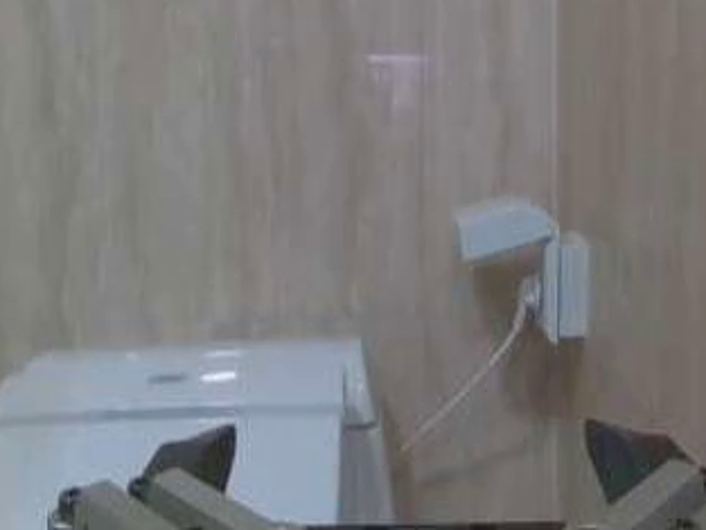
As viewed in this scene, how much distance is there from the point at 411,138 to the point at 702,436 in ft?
1.720

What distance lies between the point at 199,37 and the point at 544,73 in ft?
1.566

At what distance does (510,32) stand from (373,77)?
7.75 inches

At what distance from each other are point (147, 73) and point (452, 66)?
418mm

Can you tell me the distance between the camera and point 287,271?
39.94 inches

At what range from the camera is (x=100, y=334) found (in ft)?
3.350

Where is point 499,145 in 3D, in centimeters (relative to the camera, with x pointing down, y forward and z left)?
(-12.6, 99.8, -20.6)

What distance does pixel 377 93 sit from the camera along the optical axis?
39.18 inches

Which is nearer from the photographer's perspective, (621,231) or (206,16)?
(621,231)

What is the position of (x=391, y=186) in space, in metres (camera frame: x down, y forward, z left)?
(-0.084, 1.006, -0.055)

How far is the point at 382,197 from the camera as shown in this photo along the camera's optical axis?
1008mm

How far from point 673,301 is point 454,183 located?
0.418 metres

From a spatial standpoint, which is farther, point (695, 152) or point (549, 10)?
point (549, 10)

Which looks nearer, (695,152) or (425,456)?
(695,152)

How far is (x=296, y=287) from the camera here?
1016 millimetres

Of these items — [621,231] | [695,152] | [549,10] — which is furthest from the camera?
[549,10]

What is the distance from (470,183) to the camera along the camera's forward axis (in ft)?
3.296

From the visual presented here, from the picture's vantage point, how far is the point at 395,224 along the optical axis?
1.010 meters

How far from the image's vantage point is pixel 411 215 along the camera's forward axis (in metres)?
1.009

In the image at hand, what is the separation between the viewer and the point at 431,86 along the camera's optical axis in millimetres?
994

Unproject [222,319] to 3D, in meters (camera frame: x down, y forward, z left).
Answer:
(0.055, 1.021, 0.180)

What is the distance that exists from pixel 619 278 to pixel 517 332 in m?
0.187

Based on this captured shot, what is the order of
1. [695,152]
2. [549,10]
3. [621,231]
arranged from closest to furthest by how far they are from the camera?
1. [695,152]
2. [621,231]
3. [549,10]
